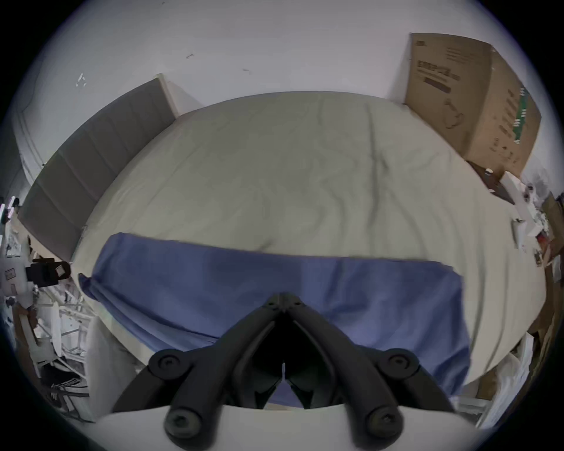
1. camera to the point at (401,253) distance pls
About 18.9 cm from the camera.
2. What's the depth to the point at (162,216)?
The point at (162,216) sits about 28.6 cm away.
3. how far is the point at (178,227) from the point at (312,199) in real life
Best guess: 24.0 cm.
